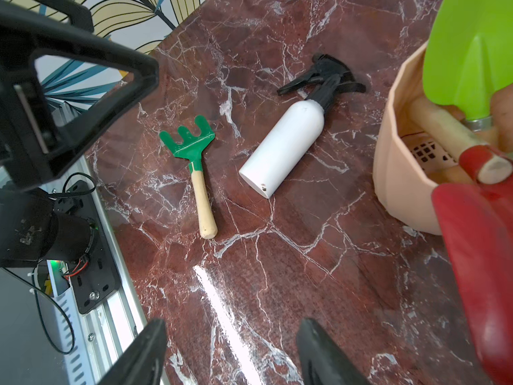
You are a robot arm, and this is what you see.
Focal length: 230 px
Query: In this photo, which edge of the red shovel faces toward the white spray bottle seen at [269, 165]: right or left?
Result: left
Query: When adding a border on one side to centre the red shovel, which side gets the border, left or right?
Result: right
